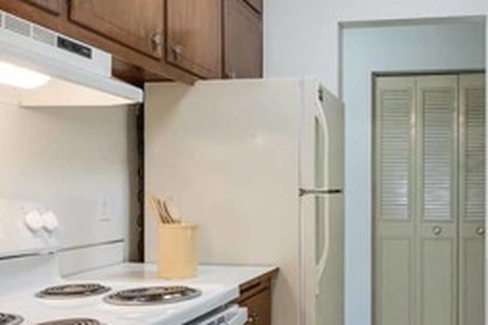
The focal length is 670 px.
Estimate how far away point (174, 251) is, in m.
2.285
